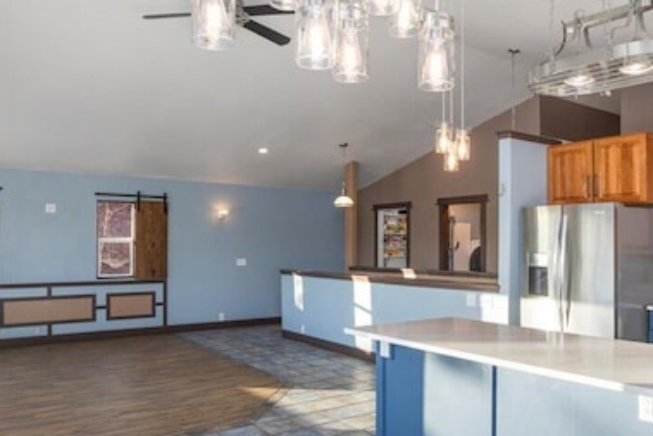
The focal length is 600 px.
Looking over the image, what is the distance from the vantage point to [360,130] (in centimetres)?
830

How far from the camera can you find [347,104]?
741cm

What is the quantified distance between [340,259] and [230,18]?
29.9ft

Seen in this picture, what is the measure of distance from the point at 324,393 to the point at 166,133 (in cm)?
398

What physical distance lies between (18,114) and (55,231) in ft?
7.08

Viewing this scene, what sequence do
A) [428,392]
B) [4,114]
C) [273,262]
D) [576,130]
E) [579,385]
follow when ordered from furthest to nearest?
1. [273,262]
2. [576,130]
3. [4,114]
4. [428,392]
5. [579,385]

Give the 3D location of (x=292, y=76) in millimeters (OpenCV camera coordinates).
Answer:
(-356, -1518, 6585)

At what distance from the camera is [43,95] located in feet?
20.7

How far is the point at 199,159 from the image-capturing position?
334 inches

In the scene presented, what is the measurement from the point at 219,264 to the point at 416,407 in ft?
22.0

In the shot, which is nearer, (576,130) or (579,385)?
(579,385)

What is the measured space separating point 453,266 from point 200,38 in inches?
348

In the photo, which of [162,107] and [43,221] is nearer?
[162,107]

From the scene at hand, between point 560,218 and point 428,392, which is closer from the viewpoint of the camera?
point 428,392

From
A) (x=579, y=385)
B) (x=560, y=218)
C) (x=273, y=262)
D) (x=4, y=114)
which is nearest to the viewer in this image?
(x=579, y=385)

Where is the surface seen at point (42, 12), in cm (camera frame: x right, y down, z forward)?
(-224, -162, 501)

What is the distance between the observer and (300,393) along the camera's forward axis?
5.21 metres

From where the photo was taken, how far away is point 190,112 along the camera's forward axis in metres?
7.09

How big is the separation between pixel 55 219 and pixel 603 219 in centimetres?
694

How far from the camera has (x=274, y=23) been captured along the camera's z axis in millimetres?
5461

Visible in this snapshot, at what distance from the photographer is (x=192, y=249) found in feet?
30.5

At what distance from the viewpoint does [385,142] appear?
885cm

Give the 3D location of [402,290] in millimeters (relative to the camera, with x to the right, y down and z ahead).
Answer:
(809, 769, 6210)
